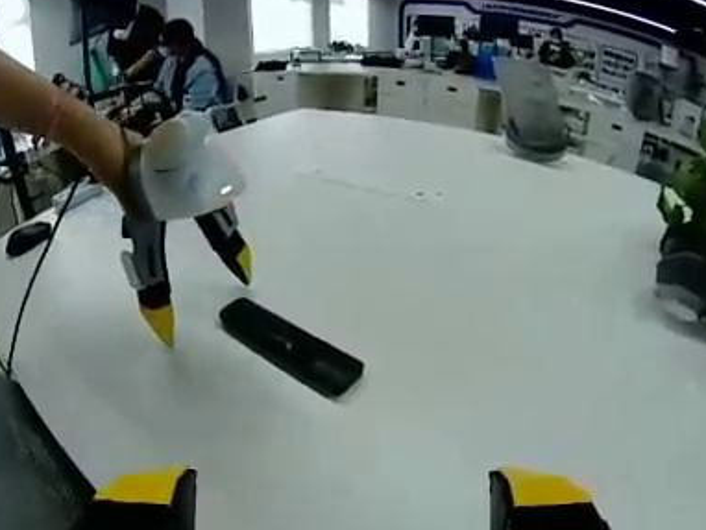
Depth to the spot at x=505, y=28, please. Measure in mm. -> The depth is 3980 mm.
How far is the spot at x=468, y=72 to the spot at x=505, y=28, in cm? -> Roughly 198.4 cm in a straight line.
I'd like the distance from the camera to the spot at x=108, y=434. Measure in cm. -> It's about 24.6 cm away.
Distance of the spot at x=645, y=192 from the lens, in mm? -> It's roughly 750 mm from the lens.
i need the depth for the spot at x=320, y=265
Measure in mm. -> 451 mm from the camera.
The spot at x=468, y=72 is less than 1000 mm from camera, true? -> no
